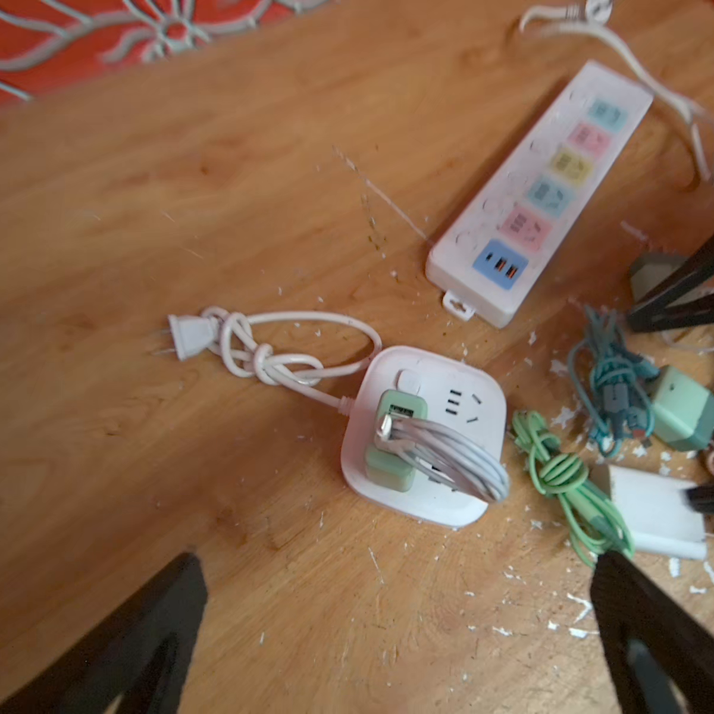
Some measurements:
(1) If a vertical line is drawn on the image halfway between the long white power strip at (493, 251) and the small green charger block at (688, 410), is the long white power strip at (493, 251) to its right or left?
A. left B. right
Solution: A
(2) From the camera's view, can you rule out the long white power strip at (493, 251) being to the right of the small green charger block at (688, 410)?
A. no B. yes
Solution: B
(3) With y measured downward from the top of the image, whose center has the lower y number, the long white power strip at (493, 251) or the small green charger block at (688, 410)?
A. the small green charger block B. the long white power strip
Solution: B
